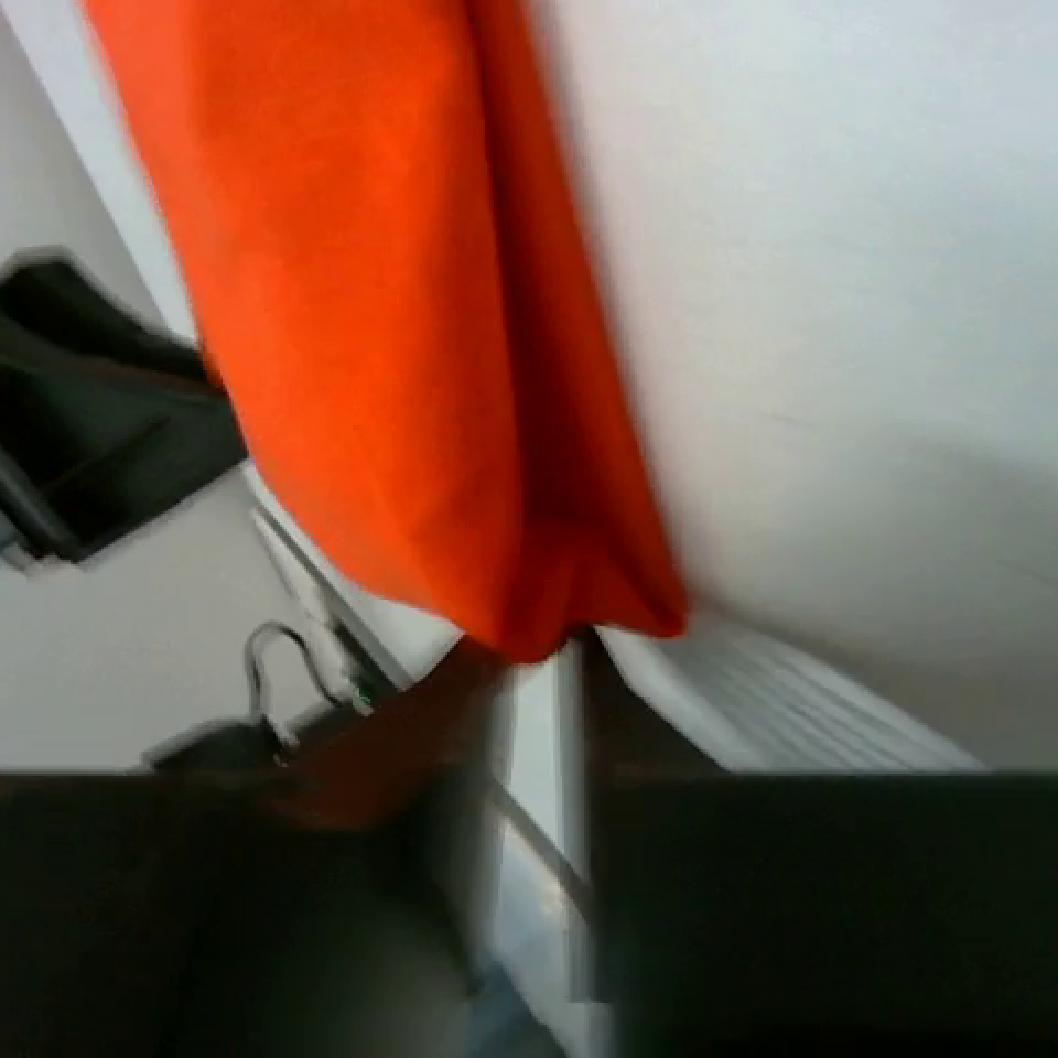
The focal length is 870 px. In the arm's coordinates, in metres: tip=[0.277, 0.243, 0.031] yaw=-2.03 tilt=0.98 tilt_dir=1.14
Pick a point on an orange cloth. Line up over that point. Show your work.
Orange cloth: pixel (355, 164)
Spot straight below the gripper: (621, 591)
Gap right in the image ≈ -0.033 m
Gap up in the image ≈ 0.072 m
Image right, in the arm's axes = (cos(yaw), sin(yaw)) = (cos(-2.03), sin(-2.03)) = (-0.443, -0.896)
Image up, in the arm's axes = (-sin(yaw), cos(yaw)) = (0.896, -0.443)
Move = gap right × image right + gap up × image up = -0.033 × (-0.443, -0.896) + 0.072 × (0.896, -0.443) = (0.079, -0.002) m
Goal = tip + move = (0.277, 0.243) + (0.079, -0.002) = (0.356, 0.241) m
Length of the move = √(0.079² + (-0.002)²) = 0.079 m
Lined up before the move (within 0.02 m)? 0.079 ≥ 0.02, so no
